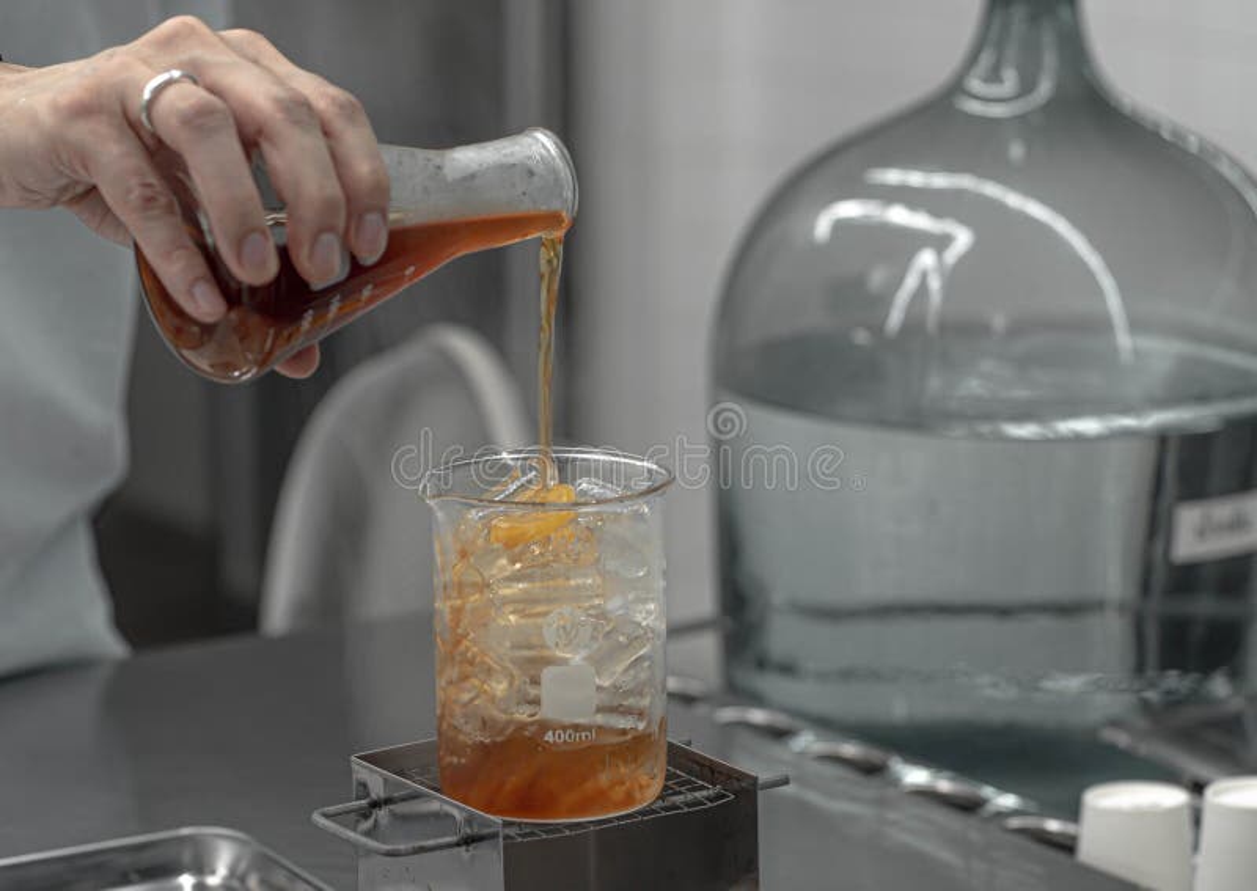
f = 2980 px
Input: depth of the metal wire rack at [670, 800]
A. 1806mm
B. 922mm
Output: B
